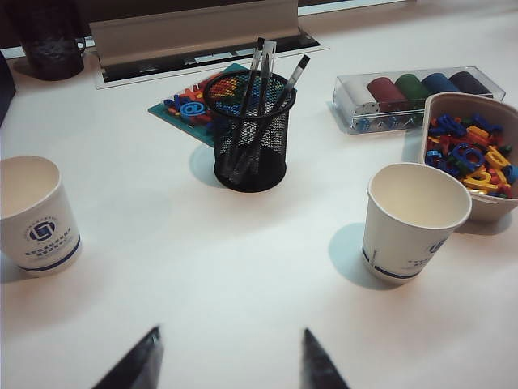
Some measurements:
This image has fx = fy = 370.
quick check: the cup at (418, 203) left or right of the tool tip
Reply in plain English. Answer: For alignment with the cup at (418, 203), the direction of travel is right.
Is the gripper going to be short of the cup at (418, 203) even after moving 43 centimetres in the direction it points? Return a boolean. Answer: false
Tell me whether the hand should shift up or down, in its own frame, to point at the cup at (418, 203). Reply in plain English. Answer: In the gripper's frame, pointing straight at the cup at (418, 203) requires the gripper to move down.
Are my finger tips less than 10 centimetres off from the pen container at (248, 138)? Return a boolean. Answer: false
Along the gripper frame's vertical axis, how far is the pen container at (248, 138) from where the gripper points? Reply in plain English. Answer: In the end effector's frame, the vertical correction needed to align with the pen container at (248, 138) is 4.2 centimetres down.
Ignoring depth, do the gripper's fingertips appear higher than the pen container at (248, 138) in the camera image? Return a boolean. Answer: False.
